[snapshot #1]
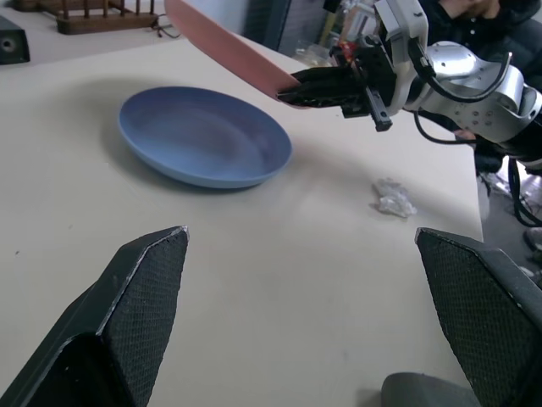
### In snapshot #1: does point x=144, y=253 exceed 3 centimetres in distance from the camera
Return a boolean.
true

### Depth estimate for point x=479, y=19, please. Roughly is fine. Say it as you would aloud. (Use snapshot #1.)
one hundred one centimetres

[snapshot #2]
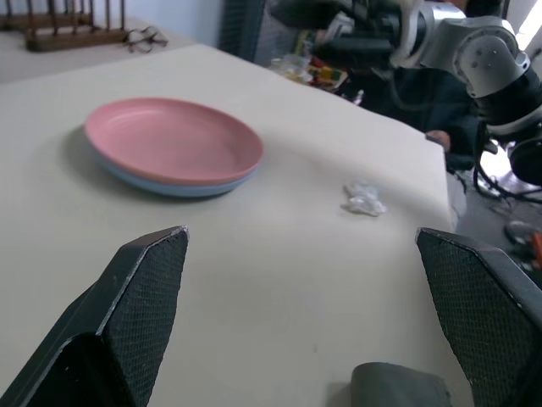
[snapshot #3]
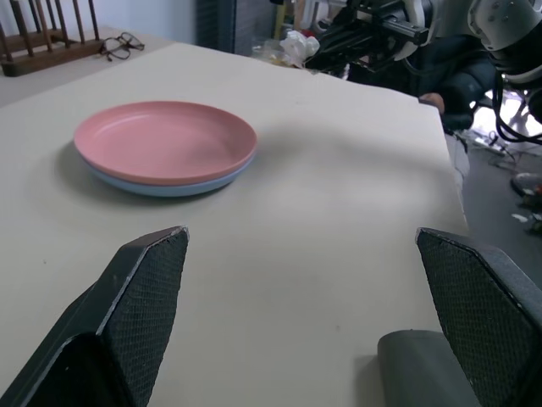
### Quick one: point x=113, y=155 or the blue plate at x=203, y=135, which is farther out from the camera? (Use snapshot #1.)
the blue plate at x=203, y=135

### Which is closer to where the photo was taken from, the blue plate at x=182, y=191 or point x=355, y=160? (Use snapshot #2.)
the blue plate at x=182, y=191

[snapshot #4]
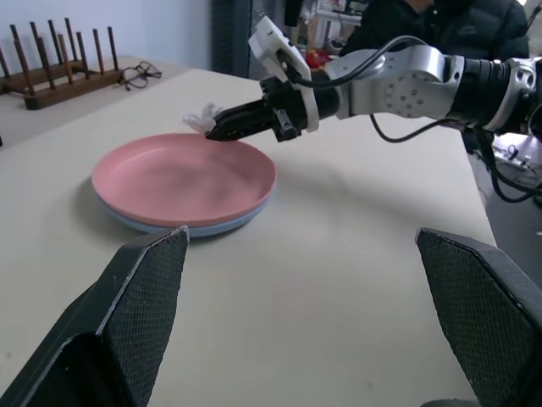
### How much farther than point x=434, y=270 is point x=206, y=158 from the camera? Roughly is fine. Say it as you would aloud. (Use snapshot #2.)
thirty centimetres

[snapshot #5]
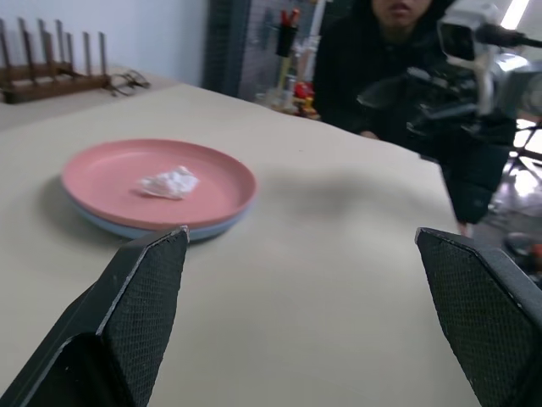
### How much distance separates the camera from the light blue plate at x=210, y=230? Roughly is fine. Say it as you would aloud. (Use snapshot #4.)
thirty-two centimetres

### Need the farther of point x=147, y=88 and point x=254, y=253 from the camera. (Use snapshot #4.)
point x=147, y=88

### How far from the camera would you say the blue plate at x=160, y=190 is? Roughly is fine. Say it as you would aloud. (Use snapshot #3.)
thirty-one centimetres

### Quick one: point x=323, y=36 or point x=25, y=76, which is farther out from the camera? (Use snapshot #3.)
point x=25, y=76

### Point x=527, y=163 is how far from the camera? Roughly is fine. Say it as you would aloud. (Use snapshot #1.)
thirty-nine centimetres

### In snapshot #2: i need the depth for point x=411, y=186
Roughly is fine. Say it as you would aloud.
forty-eight centimetres

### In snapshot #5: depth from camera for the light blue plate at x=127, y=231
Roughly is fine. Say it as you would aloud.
twenty-nine centimetres

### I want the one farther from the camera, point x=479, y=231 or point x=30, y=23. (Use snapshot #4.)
point x=30, y=23

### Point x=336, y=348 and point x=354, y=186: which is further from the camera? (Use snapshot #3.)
point x=354, y=186

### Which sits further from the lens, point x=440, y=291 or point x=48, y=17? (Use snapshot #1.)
point x=48, y=17

